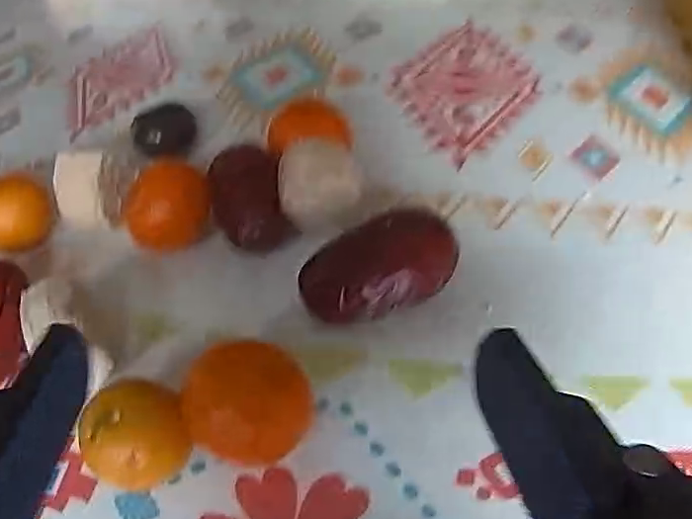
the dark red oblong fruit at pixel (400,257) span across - 0.03 m
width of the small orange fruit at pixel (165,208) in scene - 0.03 m
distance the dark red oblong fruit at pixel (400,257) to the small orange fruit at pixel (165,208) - 0.08 m
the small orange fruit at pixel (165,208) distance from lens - 0.21 m
